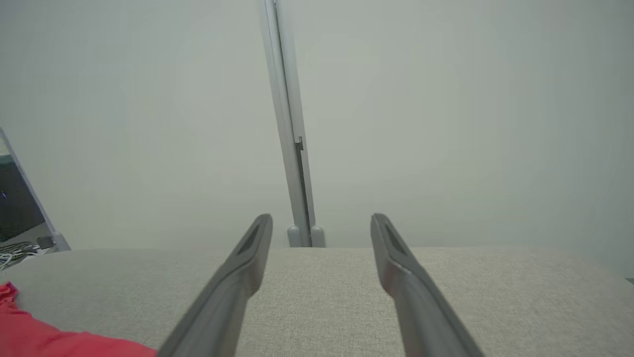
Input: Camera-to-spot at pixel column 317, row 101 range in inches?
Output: Relative to the camera, the spot at pixel column 317, row 101 sits at a depth of 22.7 in.
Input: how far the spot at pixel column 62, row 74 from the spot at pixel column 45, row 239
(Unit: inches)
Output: The segment joining the spot at pixel column 62, row 74 and the spot at pixel column 45, row 239 has a length of 41.1 in.
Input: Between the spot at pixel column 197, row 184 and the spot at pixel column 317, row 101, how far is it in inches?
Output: The actual distance between the spot at pixel column 317, row 101 and the spot at pixel column 197, row 184 is close to 16.6 in.
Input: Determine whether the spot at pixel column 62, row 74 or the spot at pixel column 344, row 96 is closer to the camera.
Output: When the spot at pixel column 62, row 74 and the spot at pixel column 344, row 96 are compared by distance to the camera, the closer is the spot at pixel column 344, row 96.
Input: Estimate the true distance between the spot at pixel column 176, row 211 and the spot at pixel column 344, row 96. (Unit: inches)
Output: A straight line from the spot at pixel column 176, row 211 to the spot at pixel column 344, row 96 would be 24.0 in long.
